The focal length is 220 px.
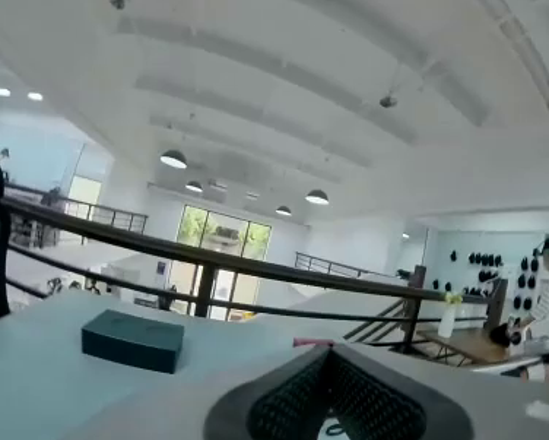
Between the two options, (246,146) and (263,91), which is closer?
(263,91)

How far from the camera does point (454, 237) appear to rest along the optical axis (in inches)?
155.69

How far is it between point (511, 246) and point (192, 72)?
22.539 feet

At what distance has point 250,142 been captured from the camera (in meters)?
5.462

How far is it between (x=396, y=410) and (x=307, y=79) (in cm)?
404.6

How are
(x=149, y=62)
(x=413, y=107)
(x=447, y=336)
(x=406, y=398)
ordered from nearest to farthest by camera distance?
(x=406, y=398) < (x=447, y=336) < (x=413, y=107) < (x=149, y=62)

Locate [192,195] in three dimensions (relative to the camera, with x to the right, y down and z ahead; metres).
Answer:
(-2.459, -0.745, 6.602)

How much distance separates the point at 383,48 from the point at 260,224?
517.3 cm

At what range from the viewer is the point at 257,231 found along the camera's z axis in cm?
640.9

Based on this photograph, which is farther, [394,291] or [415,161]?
[415,161]

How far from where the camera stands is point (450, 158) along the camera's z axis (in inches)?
114.42

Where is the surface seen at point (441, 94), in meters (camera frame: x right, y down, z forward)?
(2.136, -1.773, 2.214)

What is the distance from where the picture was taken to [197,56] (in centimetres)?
327.9

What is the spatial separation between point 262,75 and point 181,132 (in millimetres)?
2552

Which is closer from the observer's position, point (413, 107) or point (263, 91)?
point (413, 107)

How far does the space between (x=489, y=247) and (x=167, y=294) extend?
207.46 inches

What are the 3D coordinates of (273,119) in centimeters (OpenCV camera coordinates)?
(-6.9, -219.2, 466.0)

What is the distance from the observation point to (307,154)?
5362 millimetres

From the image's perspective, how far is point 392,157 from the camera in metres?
4.417

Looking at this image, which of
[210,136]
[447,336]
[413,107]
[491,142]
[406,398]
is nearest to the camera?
[406,398]

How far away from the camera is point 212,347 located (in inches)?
25.94

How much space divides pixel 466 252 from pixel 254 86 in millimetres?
5526

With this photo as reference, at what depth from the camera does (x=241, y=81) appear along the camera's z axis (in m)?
3.762
